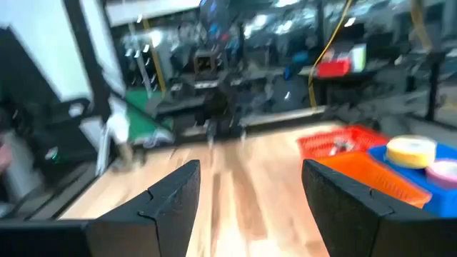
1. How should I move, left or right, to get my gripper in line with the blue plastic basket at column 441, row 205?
right
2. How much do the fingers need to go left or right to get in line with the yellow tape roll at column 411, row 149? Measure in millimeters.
right by 274
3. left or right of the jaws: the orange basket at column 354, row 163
right
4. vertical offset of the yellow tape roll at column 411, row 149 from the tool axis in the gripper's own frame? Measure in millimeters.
down by 104
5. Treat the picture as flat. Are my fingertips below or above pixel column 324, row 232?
Above
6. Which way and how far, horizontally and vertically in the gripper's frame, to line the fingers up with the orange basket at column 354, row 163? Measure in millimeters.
right by 213, then down by 155
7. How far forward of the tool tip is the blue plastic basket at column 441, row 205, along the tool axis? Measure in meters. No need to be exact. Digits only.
0.15
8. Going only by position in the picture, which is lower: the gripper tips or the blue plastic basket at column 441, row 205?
The blue plastic basket at column 441, row 205
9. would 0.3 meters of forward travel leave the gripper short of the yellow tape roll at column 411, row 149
No
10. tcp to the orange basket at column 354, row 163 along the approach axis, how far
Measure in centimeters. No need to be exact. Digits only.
28
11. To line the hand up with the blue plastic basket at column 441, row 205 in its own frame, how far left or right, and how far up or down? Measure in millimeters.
right by 260, then down by 144
